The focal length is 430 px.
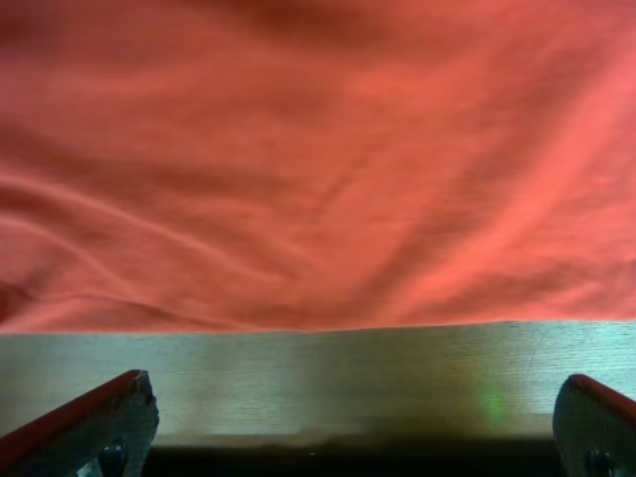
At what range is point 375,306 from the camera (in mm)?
210

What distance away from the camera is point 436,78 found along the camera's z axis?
0.144 m

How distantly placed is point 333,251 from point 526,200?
0.084 meters

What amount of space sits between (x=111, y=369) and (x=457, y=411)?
8.39 inches

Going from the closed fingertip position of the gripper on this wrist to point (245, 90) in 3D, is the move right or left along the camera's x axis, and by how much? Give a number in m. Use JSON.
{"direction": "left", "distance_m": 0.034}

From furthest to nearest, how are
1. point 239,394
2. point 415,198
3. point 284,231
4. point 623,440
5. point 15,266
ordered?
point 239,394 > point 15,266 > point 284,231 > point 415,198 > point 623,440

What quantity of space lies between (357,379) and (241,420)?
9.3cm

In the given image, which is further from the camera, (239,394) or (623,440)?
(239,394)

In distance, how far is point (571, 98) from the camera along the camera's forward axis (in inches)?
5.47

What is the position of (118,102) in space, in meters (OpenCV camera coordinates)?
(-0.076, -0.052, 0.171)

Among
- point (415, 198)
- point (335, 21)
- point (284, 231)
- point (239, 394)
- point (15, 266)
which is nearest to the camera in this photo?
point (335, 21)

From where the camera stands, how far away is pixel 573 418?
84 mm

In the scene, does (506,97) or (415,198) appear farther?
(415,198)

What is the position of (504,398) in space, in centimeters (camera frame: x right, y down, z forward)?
(10.5, 9.0, 23.3)

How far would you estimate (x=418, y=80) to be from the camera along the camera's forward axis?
145 mm

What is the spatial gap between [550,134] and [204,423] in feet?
0.893

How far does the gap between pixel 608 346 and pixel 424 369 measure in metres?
0.092

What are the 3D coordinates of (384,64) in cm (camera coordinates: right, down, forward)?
(2.3, -5.9, 14.5)

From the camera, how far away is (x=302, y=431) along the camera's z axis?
284 millimetres

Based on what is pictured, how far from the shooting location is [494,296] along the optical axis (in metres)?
0.193

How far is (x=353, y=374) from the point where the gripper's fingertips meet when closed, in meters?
0.154

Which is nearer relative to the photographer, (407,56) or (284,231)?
(407,56)

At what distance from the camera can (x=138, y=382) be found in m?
0.092

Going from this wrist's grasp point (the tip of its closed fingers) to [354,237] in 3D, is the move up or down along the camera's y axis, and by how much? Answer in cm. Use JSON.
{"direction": "up", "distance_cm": 3.5}

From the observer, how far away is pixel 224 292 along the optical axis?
0.725 feet

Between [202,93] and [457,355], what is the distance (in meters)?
0.173

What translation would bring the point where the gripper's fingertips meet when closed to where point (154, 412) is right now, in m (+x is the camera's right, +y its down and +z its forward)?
(-0.045, 0.005, 0.006)
